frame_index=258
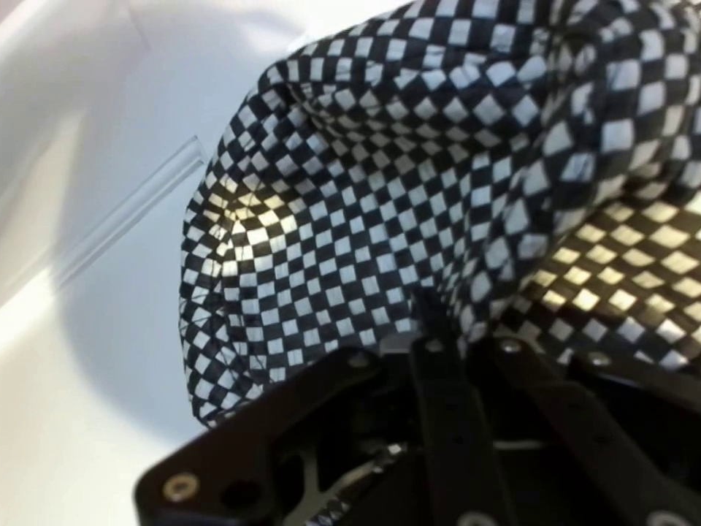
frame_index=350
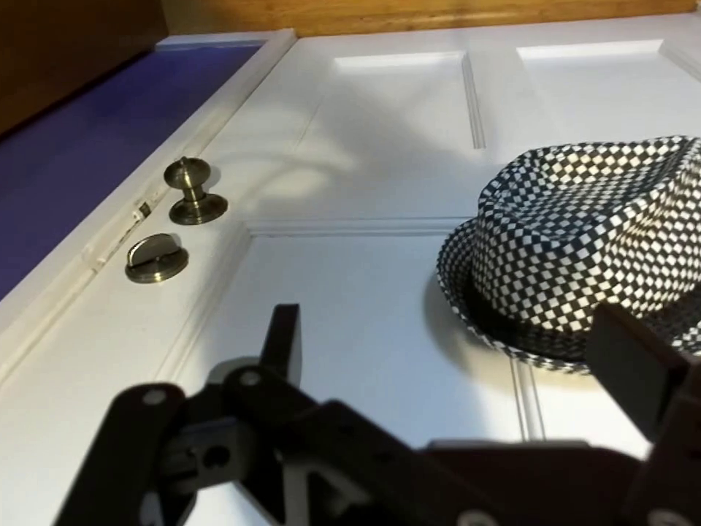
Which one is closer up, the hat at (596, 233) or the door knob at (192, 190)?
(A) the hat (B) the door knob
A
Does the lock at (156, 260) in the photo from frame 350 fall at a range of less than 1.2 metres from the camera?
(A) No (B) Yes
B
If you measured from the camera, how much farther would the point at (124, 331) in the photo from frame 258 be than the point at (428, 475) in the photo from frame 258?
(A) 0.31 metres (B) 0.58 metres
A
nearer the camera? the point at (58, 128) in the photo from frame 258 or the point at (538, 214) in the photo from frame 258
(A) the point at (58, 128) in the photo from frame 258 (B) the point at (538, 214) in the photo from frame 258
B
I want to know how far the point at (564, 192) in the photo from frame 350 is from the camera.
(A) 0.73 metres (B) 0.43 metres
B
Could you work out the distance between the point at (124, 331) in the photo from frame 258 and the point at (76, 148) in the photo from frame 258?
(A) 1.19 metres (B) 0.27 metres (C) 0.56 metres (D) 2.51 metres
B
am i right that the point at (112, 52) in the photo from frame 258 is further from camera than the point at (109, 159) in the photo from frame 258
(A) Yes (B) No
A
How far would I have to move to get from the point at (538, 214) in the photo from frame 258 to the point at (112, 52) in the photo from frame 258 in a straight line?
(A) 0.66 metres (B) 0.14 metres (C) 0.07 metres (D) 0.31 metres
A
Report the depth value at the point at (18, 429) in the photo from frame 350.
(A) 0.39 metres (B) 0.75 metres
A
